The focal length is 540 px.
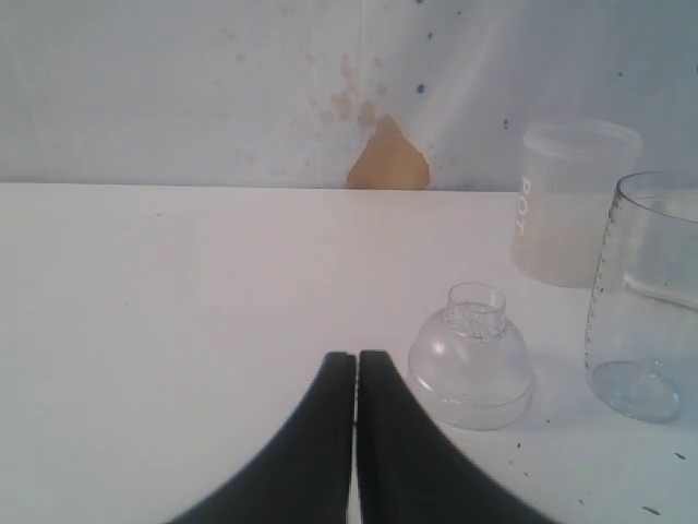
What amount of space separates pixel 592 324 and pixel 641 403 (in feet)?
0.204

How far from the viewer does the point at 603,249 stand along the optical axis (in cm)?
36.8

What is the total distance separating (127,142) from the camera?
0.725 meters

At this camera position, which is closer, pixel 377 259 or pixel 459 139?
pixel 377 259

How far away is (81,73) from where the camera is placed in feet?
2.232

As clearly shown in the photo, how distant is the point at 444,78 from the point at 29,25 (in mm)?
508

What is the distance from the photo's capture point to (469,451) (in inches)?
13.80

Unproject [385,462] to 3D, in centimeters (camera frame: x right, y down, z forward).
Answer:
(0.5, 3.1, 7.5)

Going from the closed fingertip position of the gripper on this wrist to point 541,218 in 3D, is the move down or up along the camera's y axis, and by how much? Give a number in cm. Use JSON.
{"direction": "up", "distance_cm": 5.0}

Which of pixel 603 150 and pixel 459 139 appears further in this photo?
pixel 459 139

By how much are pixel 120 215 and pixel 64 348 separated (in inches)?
10.44

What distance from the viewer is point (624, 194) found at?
0.342 meters

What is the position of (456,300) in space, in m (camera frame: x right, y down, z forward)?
(0.078, 0.045, 0.384)

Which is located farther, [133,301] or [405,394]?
[133,301]

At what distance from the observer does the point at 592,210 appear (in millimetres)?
481

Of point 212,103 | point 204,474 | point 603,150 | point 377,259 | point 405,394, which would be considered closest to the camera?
point 405,394

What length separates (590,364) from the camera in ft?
1.280

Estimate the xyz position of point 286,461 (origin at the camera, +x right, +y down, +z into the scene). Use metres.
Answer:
(-0.008, 0.030, 0.074)

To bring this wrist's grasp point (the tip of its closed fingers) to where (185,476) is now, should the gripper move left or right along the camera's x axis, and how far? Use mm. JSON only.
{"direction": "left", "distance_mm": 100}

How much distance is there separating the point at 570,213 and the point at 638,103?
0.999ft

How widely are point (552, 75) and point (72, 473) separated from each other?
2.123ft

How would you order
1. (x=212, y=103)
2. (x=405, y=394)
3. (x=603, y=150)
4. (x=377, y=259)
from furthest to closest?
(x=212, y=103) → (x=377, y=259) → (x=603, y=150) → (x=405, y=394)

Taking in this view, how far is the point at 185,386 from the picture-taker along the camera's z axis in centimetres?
40.1

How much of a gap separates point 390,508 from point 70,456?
351mm

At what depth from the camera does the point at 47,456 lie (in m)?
0.344

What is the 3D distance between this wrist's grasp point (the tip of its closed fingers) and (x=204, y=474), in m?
0.258

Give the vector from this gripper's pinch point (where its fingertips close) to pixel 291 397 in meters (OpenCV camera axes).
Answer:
(-0.042, 0.084, 0.272)
